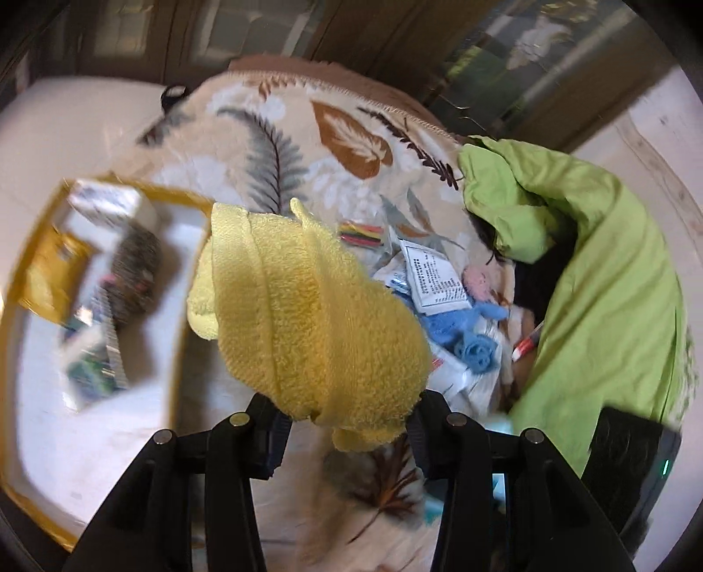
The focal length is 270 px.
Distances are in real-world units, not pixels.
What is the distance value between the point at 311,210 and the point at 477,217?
11.90 inches

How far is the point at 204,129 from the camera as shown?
23.7cm

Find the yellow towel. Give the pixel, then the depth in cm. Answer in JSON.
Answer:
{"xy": [307, 326], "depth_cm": 7.7}

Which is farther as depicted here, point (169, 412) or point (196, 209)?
point (196, 209)

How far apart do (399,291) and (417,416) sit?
0.167 meters

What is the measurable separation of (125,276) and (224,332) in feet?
0.412

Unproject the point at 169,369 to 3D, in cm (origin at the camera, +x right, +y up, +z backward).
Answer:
(-13.1, -5.2, -16.1)

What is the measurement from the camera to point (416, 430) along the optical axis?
81 mm

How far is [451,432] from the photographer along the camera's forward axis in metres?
0.071

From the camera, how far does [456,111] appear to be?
2.404 feet

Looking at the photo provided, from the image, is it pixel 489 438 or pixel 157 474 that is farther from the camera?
pixel 489 438

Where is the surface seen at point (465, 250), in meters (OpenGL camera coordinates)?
(0.169, 0.069, -0.364)

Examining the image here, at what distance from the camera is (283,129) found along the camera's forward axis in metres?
0.284

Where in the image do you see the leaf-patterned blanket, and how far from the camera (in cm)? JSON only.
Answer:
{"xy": [281, 132], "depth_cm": 28.1}

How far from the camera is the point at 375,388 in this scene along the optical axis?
7.7 centimetres

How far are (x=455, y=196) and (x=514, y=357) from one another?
0.911ft

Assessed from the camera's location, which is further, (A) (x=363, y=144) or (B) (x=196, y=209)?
(A) (x=363, y=144)

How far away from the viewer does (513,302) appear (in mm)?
380

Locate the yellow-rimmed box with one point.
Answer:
(189, 271)

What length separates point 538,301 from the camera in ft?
1.157
